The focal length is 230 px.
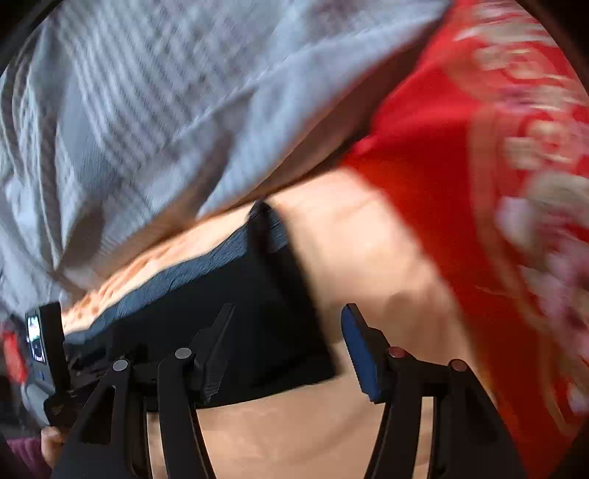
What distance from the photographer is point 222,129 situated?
0.617ft

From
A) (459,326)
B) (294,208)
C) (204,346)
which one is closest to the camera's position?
(204,346)

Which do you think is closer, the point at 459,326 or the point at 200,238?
the point at 459,326

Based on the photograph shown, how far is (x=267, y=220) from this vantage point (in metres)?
0.222

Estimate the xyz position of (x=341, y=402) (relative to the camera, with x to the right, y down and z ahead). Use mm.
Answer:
(34, 109, 133)

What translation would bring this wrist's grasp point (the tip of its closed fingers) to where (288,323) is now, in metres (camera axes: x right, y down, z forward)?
(-0.006, 0.020, 0.038)

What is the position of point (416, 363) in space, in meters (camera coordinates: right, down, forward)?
(0.044, 0.041, 0.066)

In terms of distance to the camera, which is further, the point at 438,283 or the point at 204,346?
the point at 438,283

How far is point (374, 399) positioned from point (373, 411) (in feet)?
0.301

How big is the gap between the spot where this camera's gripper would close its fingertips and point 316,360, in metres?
0.052

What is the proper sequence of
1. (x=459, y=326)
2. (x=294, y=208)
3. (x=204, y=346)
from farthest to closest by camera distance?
(x=294, y=208), (x=459, y=326), (x=204, y=346)

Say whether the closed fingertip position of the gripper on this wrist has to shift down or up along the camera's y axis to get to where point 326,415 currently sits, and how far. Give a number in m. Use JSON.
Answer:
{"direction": "down", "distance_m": 0.084}

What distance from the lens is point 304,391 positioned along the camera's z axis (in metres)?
0.144

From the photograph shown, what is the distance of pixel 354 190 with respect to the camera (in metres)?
0.209

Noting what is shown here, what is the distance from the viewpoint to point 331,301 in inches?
6.71

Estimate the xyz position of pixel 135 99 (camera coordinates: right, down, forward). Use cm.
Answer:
(-15.3, -14.5, 14.0)

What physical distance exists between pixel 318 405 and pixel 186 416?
0.410ft

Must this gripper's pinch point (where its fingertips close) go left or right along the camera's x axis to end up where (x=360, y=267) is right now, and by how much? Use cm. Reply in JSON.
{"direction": "right", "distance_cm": 5.2}

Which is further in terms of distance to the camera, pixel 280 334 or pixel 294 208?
pixel 294 208

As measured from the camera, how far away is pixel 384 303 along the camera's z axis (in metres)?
0.156

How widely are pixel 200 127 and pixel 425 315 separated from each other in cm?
25.5

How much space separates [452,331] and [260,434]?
167 mm

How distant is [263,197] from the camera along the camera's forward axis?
0.809ft

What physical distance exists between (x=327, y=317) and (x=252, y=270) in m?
0.075

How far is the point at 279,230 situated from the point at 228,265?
59 millimetres

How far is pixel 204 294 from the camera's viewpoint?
0.200 metres

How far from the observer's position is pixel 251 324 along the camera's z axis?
17.2cm
